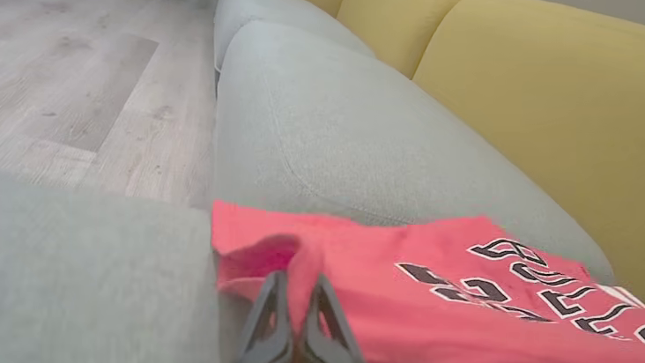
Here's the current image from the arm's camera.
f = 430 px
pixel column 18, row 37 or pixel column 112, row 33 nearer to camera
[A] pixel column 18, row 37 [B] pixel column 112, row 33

A

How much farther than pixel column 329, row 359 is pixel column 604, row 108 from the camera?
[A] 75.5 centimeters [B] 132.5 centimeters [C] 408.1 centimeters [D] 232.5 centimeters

A

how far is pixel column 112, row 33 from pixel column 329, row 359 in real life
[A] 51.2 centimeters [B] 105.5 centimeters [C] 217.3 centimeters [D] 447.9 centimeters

C

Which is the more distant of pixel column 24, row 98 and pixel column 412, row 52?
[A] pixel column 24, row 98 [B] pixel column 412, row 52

B

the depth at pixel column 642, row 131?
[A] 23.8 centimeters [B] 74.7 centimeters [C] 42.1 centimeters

B

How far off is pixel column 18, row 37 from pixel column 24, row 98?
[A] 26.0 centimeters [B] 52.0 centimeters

B

